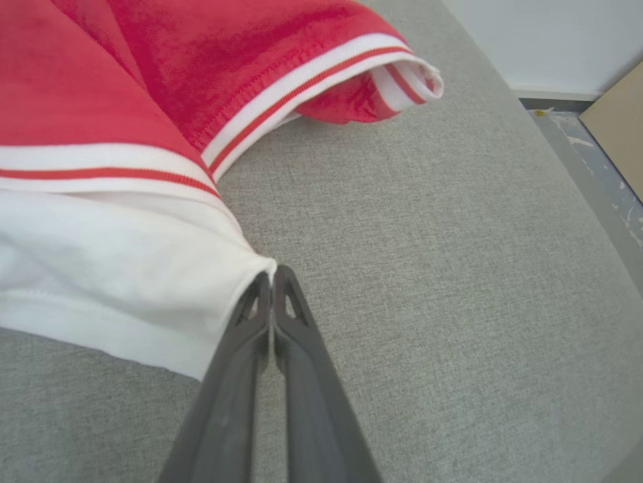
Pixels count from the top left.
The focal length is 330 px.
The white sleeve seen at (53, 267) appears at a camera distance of 0.10 meters.
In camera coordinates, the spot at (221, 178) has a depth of 0.16 meters.
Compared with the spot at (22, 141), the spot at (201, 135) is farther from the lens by 0.05 meters.
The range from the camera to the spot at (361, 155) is 0.19 meters.
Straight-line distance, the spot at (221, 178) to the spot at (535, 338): 0.18 meters.
